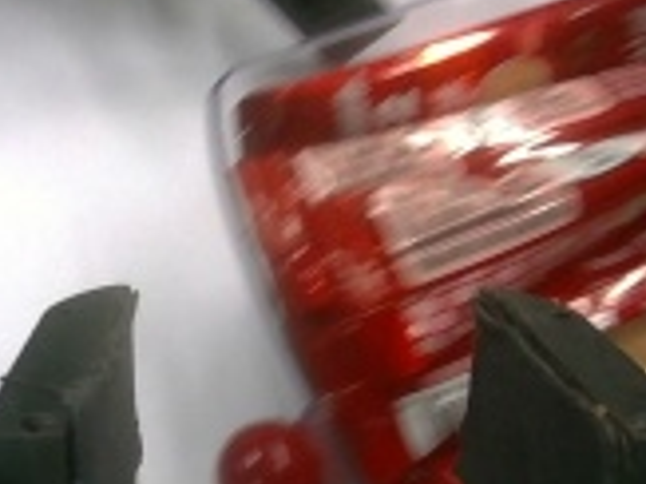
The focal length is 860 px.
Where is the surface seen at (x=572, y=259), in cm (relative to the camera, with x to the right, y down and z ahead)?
(3.9, 0.3, 14.3)

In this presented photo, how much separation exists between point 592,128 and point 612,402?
87mm

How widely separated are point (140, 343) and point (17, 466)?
119 millimetres

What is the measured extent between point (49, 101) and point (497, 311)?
174mm

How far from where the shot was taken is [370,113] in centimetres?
15.5

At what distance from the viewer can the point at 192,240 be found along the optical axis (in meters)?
0.206

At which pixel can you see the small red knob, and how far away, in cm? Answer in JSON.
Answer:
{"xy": [271, 474], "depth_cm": 12.8}

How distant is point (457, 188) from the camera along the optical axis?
0.147m

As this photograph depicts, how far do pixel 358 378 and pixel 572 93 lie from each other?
6.8 centimetres

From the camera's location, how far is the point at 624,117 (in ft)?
0.509

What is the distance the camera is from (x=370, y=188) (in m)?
0.147

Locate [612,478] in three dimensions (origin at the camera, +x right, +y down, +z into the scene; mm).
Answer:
(23, 19, 71)

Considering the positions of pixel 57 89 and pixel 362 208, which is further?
pixel 57 89

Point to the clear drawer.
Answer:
(319, 117)

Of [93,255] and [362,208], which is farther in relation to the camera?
[93,255]

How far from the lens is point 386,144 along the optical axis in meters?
0.152

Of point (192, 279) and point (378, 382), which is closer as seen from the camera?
point (378, 382)

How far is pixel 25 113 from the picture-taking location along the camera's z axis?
22.9cm

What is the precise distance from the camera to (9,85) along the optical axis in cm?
23.6
